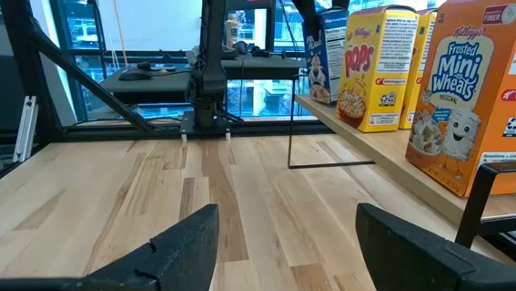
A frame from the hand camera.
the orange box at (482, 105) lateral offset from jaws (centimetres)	right 12
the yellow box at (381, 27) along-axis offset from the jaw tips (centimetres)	21
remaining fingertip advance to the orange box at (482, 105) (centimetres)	8
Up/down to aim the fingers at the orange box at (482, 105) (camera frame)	up
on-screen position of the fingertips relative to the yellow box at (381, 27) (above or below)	below
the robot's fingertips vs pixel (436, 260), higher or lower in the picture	higher
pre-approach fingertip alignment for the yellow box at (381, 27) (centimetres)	right 10; up 8
